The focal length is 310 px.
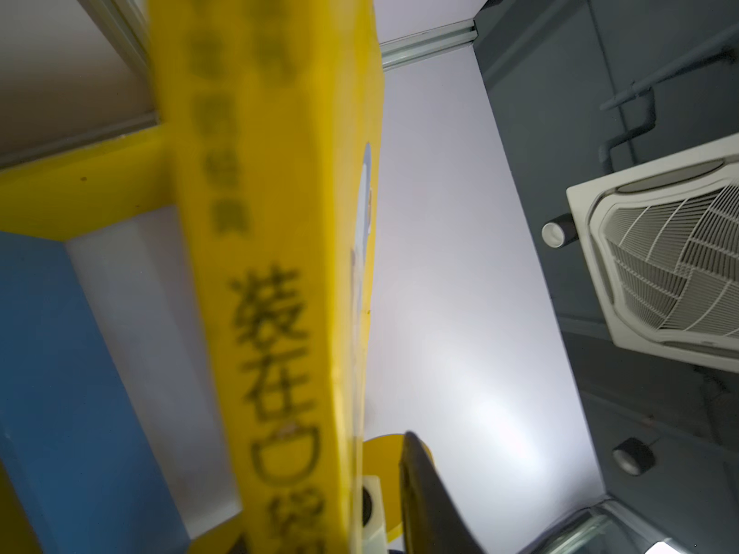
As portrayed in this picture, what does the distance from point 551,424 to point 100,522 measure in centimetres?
80.3

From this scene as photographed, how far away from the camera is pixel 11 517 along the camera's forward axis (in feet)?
1.255

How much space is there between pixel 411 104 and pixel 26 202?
0.588 meters

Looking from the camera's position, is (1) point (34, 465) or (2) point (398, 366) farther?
(2) point (398, 366)

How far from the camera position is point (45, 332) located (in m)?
0.369

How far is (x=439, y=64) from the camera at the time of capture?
24.15 inches

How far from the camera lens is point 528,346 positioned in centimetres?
69.0

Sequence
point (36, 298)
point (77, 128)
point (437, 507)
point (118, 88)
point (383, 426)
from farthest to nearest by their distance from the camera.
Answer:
point (383, 426) > point (77, 128) > point (118, 88) > point (36, 298) > point (437, 507)

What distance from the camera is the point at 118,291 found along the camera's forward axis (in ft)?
1.586

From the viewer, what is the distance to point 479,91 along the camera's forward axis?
2.096 feet

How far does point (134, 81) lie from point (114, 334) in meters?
0.349

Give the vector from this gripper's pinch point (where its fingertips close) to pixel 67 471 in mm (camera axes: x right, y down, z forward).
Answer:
(-327, 149, 238)

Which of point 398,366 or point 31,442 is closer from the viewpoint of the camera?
point 31,442

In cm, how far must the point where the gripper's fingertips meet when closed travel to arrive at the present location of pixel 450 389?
60.1

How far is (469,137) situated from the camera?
25.05 inches

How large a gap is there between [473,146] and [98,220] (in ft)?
2.177

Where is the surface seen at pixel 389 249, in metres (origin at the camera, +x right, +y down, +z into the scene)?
(0.037, -0.050, 0.603)

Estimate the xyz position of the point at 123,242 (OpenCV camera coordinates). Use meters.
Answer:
(-0.393, -0.051, 0.483)

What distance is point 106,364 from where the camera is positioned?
0.457 metres

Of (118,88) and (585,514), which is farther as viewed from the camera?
(585,514)

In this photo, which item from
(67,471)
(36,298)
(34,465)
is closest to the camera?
(34,465)

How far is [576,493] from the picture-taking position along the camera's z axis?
740 mm

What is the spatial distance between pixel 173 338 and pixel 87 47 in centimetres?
37.6

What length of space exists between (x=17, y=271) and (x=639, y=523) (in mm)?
1174

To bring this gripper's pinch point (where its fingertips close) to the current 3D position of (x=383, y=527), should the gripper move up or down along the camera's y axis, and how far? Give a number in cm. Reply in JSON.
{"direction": "down", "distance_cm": 9.5}

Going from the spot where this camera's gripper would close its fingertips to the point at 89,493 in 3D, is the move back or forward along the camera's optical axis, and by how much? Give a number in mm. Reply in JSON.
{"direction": "forward", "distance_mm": 255}

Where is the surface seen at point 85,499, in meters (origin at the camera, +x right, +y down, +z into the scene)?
(-0.320, 0.234, 0.343)
